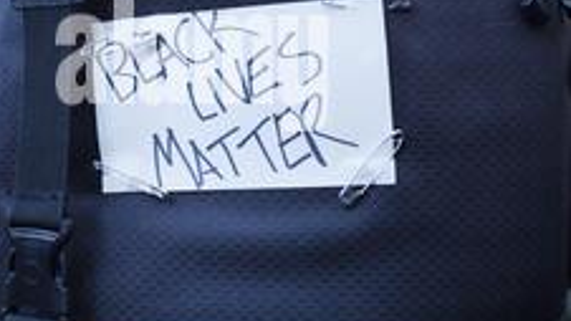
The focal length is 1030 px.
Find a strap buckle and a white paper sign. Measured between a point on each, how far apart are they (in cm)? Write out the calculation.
Strap buckle: pixel (36, 294), depth: about 66.8 cm
White paper sign: pixel (243, 97), depth: about 65.1 cm
Difference across the image: about 18.5 cm
Depth difference = 66.8 - 65.1 = 1.7 cm
Distance = sqrt(difference across the image^2 + depth difference^2) = sqrt(18.5^2 + 1.7^2) = 18.6 cm
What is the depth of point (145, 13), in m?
0.657
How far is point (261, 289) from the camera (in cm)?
63.4
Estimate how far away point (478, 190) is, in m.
0.623
